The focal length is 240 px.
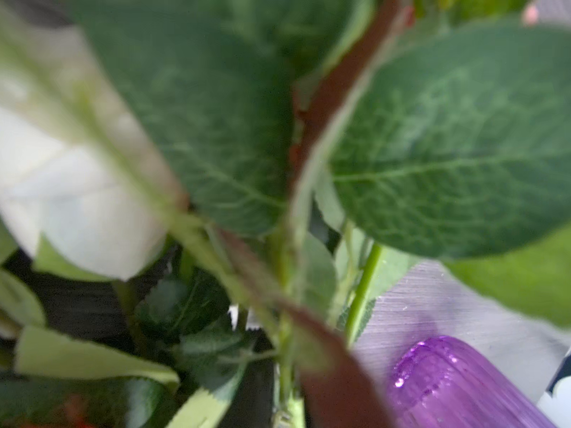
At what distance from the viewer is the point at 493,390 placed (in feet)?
0.58

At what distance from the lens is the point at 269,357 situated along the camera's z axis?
0.248ft

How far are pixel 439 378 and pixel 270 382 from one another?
18.3 centimetres

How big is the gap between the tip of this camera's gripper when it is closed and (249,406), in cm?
3.7

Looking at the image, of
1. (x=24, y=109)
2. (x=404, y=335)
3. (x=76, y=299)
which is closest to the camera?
(x=24, y=109)

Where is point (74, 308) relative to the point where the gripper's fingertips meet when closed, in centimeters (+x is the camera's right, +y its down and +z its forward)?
(-7.8, -1.5, -0.6)

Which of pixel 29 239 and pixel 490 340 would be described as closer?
pixel 29 239

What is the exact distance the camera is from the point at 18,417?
7.0 centimetres

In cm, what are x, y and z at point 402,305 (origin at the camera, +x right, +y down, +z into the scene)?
(9.0, 6.5, 18.6)

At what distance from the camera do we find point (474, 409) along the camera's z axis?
169 mm

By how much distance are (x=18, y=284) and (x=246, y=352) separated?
0.07 m

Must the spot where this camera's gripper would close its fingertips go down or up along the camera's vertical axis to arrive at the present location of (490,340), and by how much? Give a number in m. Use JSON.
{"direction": "down", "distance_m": 0.096}

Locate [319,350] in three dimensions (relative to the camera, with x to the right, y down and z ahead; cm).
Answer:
(0.9, 3.4, 6.6)

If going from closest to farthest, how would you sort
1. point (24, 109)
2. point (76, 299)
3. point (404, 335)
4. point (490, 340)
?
point (24, 109), point (76, 299), point (404, 335), point (490, 340)

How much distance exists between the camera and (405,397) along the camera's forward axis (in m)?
0.19

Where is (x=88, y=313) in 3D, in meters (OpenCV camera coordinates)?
(-0.074, 0.035, 0.092)

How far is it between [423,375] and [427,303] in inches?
1.99

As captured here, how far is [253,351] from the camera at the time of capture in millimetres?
84

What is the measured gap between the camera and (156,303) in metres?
0.07

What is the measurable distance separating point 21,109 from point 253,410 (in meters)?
0.08

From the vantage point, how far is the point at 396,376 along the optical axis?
205 mm

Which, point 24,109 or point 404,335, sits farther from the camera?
point 404,335

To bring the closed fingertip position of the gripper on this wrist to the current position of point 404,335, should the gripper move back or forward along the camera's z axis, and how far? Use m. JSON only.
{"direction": "forward", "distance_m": 0.106}

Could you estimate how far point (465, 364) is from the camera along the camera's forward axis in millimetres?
187

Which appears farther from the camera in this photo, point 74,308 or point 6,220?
point 74,308

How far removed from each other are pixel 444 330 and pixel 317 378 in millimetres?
227
